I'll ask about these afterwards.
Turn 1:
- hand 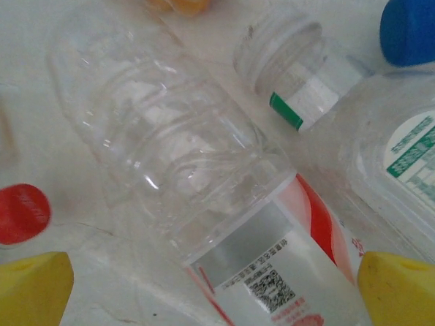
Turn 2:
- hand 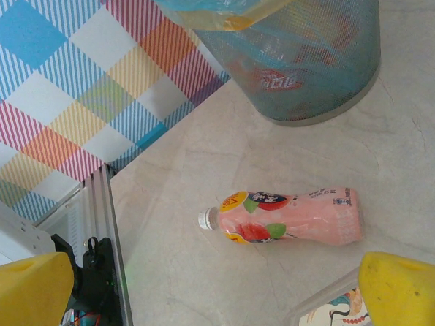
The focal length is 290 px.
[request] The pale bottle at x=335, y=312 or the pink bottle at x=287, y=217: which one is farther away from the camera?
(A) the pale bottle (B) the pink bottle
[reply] B
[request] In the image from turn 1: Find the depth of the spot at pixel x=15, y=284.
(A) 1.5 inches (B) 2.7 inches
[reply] B
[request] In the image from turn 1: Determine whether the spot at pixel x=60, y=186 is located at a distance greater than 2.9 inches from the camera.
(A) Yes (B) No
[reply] A
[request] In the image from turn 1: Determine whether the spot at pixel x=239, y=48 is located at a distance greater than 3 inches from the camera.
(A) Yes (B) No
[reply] A
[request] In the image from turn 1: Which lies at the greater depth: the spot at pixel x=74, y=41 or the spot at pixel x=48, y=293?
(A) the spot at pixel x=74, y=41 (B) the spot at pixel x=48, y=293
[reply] A
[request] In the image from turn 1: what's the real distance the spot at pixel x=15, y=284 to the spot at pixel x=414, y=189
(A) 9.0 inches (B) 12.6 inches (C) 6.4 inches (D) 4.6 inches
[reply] D
